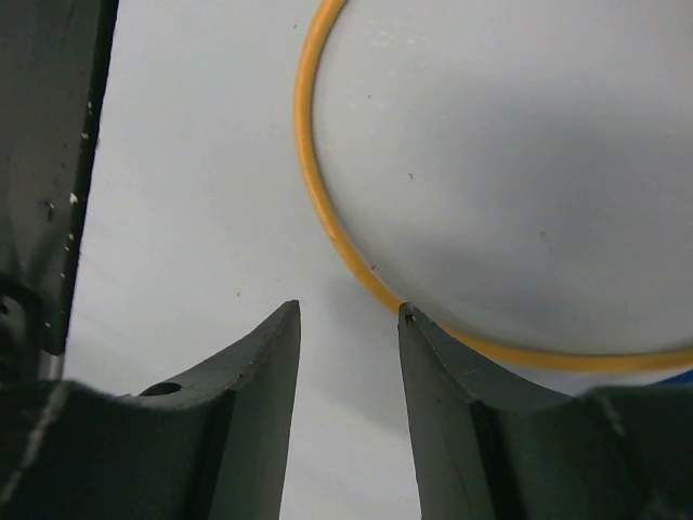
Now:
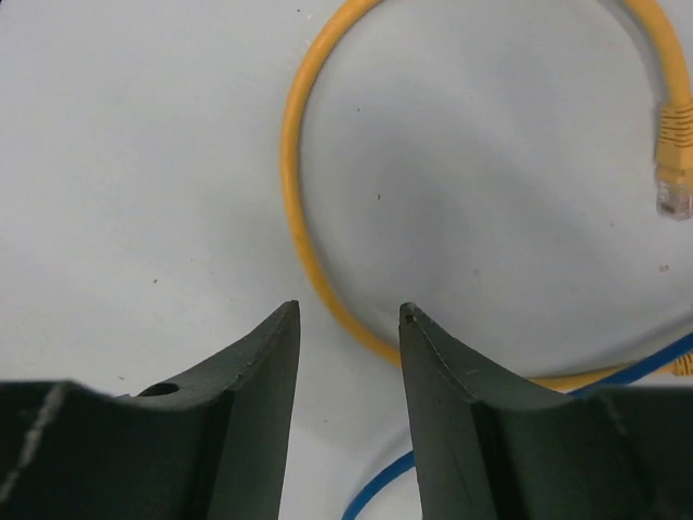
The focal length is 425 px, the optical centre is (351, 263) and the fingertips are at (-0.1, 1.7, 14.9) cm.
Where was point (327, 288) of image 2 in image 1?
[374, 280]
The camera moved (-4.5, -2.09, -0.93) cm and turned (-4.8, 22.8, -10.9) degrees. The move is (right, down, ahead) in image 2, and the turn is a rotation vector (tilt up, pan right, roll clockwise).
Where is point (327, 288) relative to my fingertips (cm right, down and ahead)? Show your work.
Same point in image 1: (374, 280)
Lens distortion: small
Corrected for the turn = (374, 280) rotated by (4.8, -22.8, 10.9) degrees = (199, 231)
Shift in x = 199 - 327 = -128 px
Pixels from centre = 199 - 351 = -152 px
Depth = (focal length * move right - pixels from centre * move ahead) / shift = (425 * (-4.5) - (-152) * (-0.93)) / (-128) = (-1912.5 - 141.36) / (-128) = -2053.86 / (-128) = 16.0 cm
Right of the camera = (x - centre x) * depth / focal length = (327 - 351) * 16.0 / 425 = -0.9 cm
Down from the camera = (y - centre y) * depth / focal length = (288 - 263) * 16.0 / 425 = 0.9 cm
From the fingertips = (right, down, depth) - fingertips = (-0.9, 0.9, 16.0) - (-0.1, 1.7, 14.9) = (-0.8, -0.8, 1.1) cm
Would the fingertips close on that exact spot? maybe
